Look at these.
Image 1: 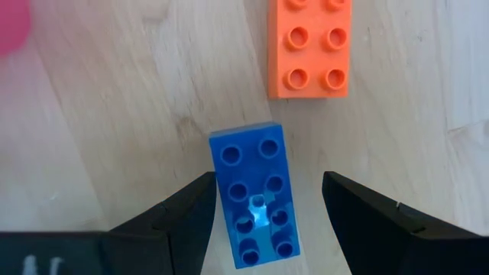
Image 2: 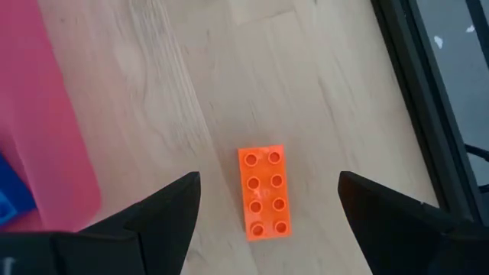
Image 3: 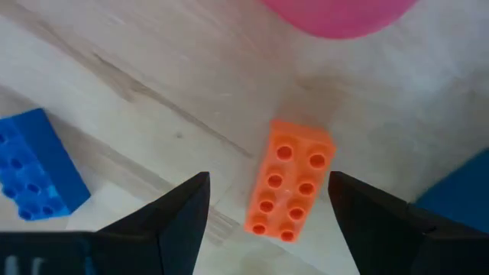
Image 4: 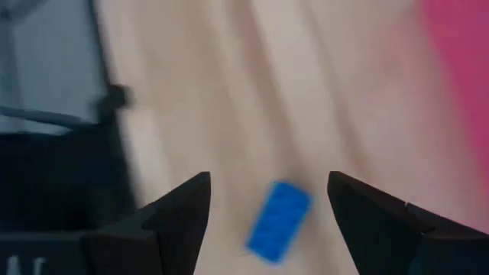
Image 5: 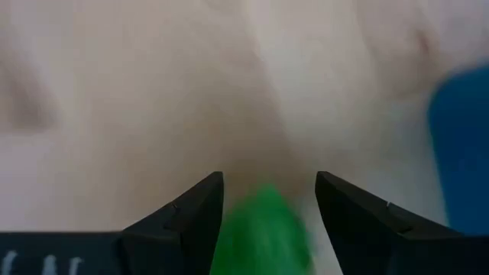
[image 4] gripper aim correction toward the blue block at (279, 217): right: 16 millimetres; down: 73 millimetres
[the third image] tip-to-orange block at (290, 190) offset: right: 12 millimetres; down: 13 millimetres; forward: 13 millimetres
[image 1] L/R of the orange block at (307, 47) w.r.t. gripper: right
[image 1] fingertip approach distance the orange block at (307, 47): 8 millimetres
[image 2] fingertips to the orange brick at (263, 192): 57 millimetres
